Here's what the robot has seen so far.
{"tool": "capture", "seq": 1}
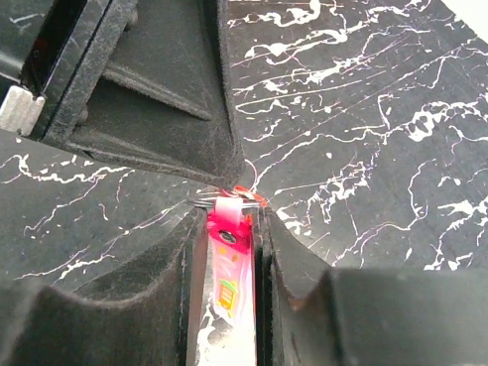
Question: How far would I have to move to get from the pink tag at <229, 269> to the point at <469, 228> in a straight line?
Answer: About 265 mm

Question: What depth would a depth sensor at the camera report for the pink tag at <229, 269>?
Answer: About 160 mm

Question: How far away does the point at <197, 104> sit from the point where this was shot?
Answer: About 131 mm

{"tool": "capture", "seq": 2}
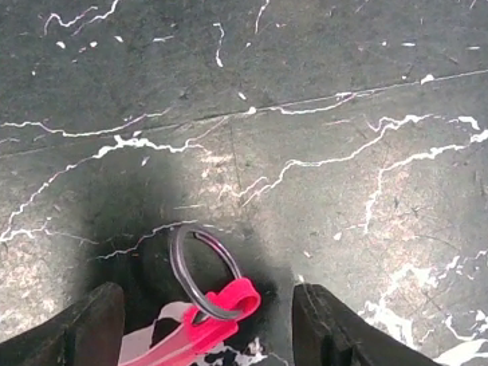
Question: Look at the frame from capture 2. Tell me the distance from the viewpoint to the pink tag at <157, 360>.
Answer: About 149 mm

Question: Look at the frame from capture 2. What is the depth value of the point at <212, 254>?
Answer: About 161 mm

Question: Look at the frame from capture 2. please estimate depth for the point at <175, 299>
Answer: About 158 mm

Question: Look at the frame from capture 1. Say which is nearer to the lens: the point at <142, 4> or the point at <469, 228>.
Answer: The point at <142, 4>

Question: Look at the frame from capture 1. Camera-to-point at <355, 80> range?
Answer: About 381 mm

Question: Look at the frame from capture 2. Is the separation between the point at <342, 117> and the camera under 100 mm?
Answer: Nope

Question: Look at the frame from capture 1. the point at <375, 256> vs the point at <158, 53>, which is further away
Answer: The point at <375, 256>

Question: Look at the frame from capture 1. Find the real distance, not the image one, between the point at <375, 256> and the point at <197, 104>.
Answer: About 226 mm

